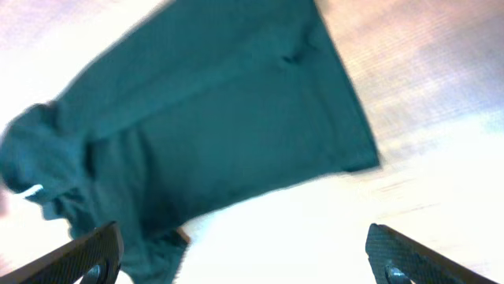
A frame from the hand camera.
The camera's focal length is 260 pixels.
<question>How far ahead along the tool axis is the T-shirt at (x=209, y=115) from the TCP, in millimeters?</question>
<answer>Close to 262 mm.</answer>
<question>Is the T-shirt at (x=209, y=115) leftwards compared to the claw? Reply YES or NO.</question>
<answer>YES.</answer>
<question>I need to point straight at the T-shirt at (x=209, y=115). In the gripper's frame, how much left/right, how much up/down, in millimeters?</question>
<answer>It's 57 mm left and 43 mm down in the gripper's frame.</answer>
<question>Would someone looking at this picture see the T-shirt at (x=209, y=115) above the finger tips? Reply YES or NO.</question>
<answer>YES.</answer>
